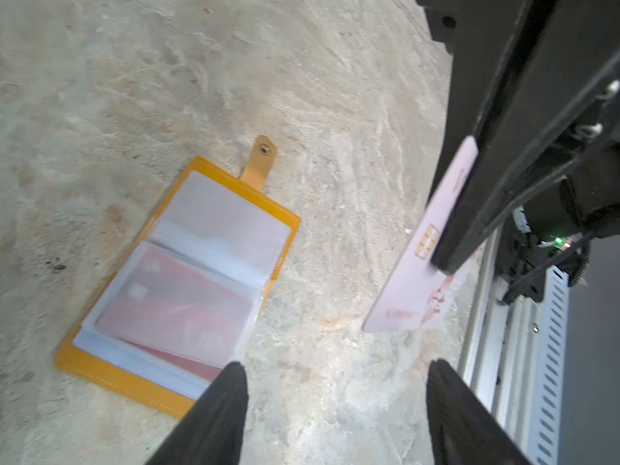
Which direction should the sleeved red card at pixel [179, 308] be nudged, right or left, to bring it sideways toward the whitish card at pixel [413, 287] in the picture?
[A] left [B] right
Answer:
B
If a robot sorting these two by position mixed up its rule and ordered them right-to-left instead of left-to-right, which comes first, the sleeved red card at pixel [179, 308] or the whitish card at pixel [413, 287]?
[A] the sleeved red card [B] the whitish card
Answer:
B
Assuming x increases rightward, does the card holder at pixel [109, 373] have a smaller x-coordinate than the image's centre pixel?
[A] yes [B] no
Answer:
A
